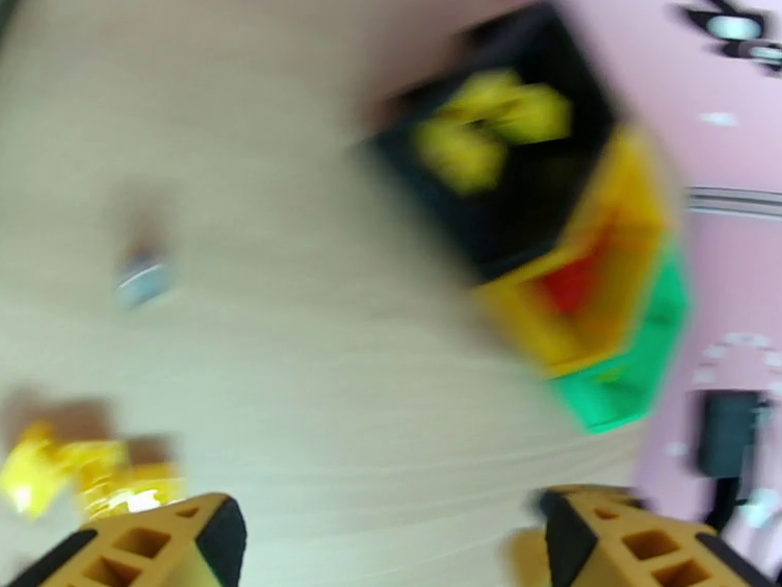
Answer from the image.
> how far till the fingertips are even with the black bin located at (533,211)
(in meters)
Roughly 0.215m.
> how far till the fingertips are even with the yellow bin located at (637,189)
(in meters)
Roughly 0.276m.
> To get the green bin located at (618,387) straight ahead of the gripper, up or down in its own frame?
Down.
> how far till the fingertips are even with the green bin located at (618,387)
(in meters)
Roughly 0.262m.
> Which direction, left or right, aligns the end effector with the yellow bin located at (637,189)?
Right.
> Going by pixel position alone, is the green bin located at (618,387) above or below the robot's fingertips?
Above.
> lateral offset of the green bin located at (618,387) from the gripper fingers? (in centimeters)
Right 23.6cm.
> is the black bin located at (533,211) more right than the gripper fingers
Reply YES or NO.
YES.
